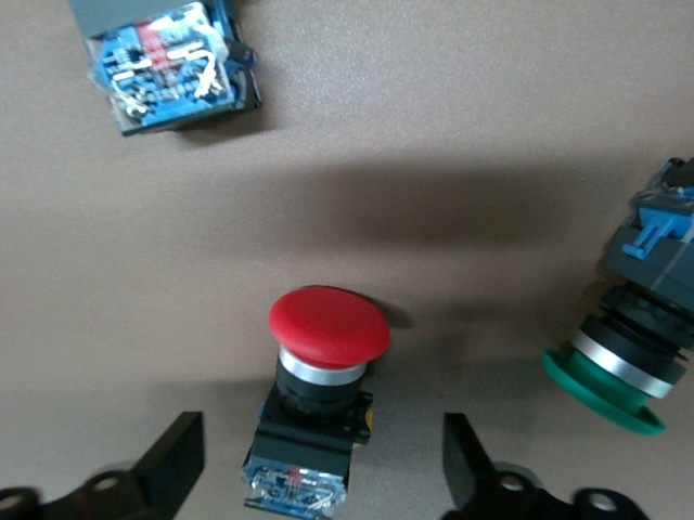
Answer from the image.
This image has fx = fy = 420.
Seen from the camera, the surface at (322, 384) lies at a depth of 13.6 centimeters.
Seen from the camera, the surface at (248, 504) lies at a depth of 15.4 centimeters.
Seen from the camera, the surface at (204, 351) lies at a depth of 16.6 centimeters.
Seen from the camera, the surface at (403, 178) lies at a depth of 13.7 centimeters.
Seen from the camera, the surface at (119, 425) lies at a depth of 18.2 centimeters.
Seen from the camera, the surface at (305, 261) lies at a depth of 14.9 centimeters.
